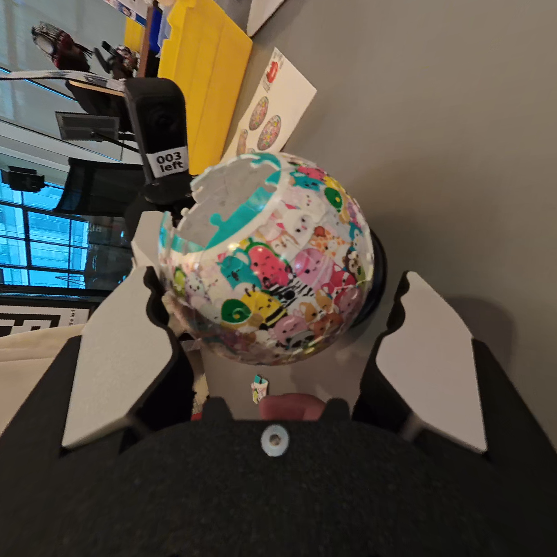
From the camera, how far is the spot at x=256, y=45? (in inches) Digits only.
14.5
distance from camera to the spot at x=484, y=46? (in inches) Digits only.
5.2
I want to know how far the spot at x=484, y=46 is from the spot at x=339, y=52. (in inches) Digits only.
5.3
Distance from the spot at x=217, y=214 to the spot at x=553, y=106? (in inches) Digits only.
6.4
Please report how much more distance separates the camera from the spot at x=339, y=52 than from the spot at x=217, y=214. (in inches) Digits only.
4.7
